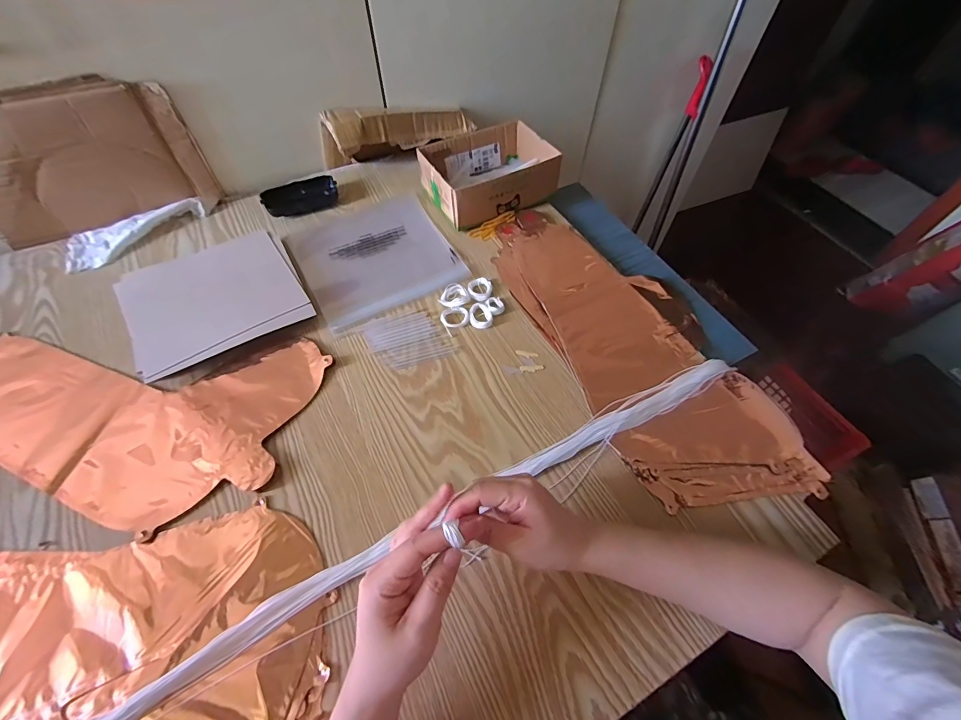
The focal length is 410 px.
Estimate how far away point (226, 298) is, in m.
0.506
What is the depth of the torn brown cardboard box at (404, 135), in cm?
68.2
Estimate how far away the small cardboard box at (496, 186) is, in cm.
62.9
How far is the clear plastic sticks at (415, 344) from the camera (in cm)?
50.5
